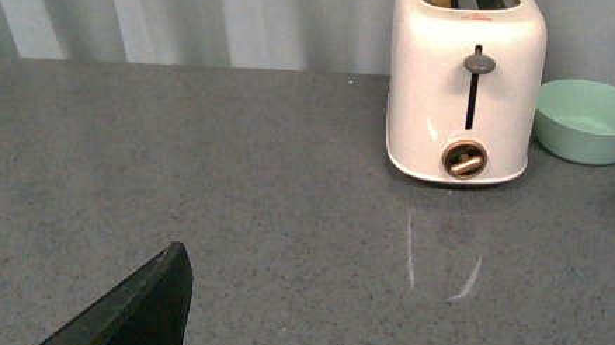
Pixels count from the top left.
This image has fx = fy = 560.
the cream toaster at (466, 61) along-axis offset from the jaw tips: 34 cm.
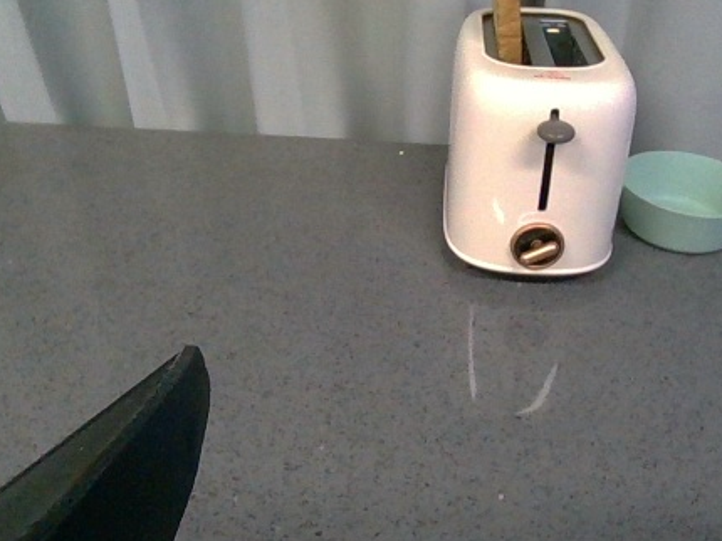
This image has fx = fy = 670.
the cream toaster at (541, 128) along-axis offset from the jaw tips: 33 cm.
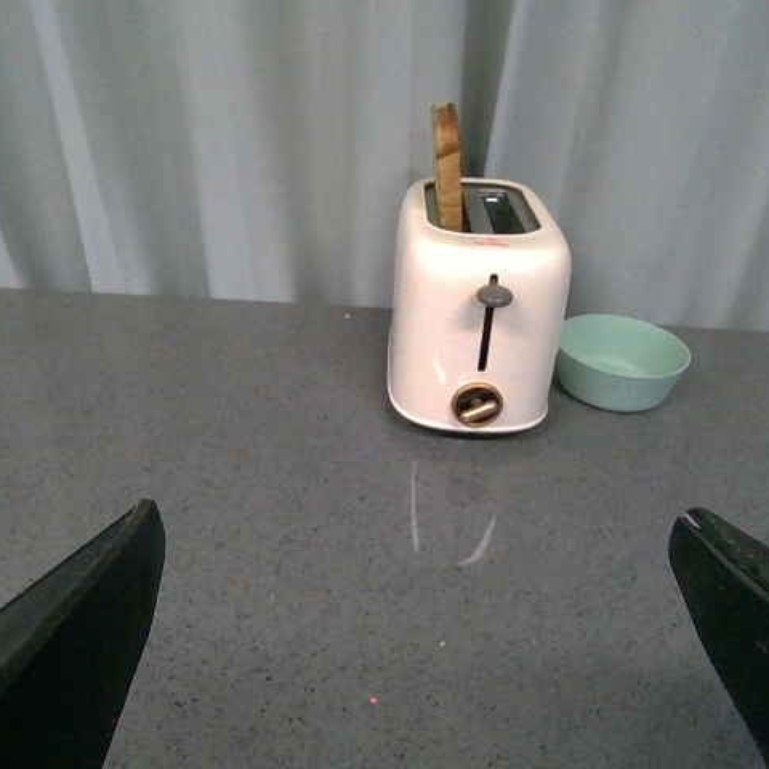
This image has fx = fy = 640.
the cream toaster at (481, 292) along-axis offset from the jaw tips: 33 cm.
